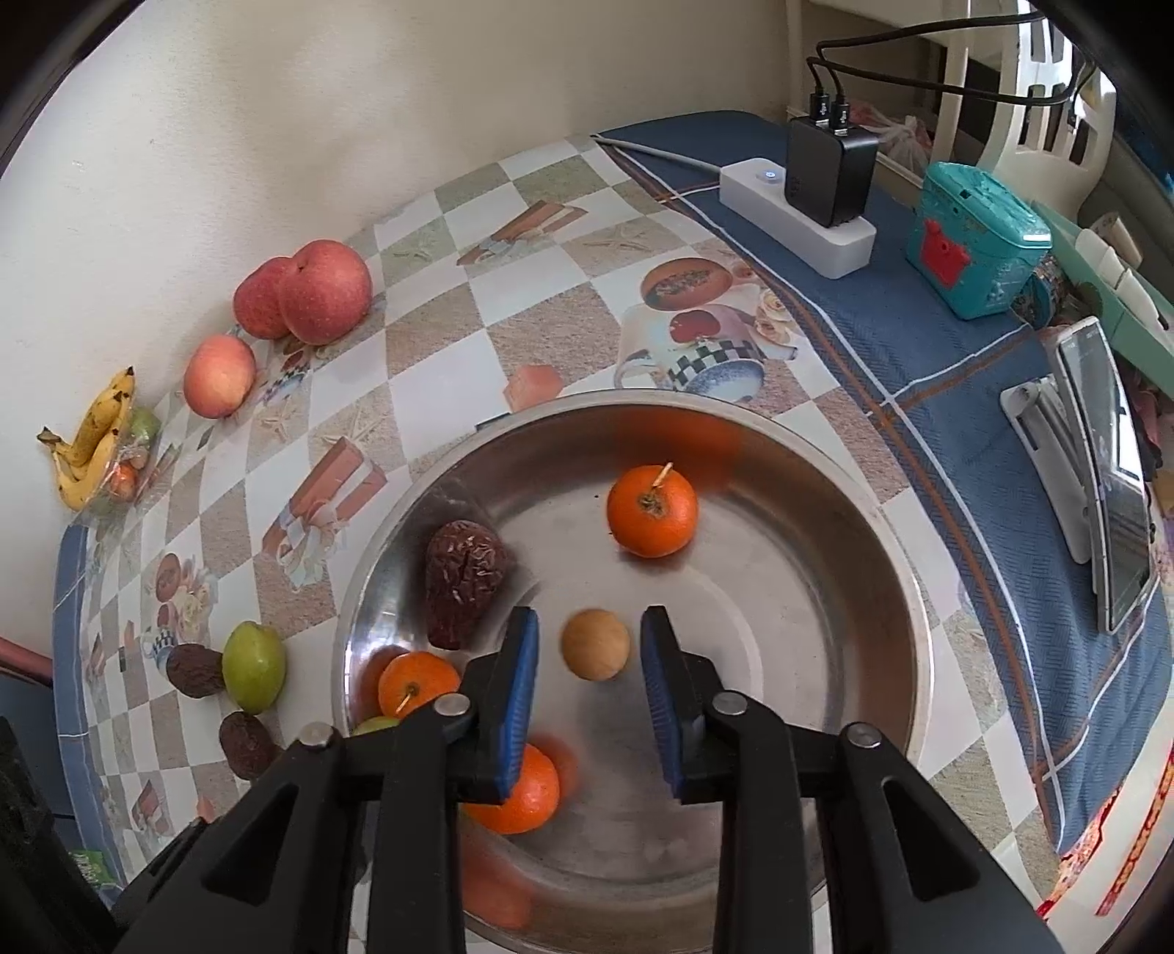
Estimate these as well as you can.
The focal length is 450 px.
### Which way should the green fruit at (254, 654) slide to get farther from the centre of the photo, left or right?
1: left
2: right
1

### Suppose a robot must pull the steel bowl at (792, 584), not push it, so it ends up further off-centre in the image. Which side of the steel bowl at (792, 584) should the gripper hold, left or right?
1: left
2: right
2

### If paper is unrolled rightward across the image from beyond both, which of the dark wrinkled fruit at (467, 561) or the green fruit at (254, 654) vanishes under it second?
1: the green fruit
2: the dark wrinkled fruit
2

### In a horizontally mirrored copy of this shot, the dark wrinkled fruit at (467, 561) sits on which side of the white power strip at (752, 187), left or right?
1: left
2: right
2

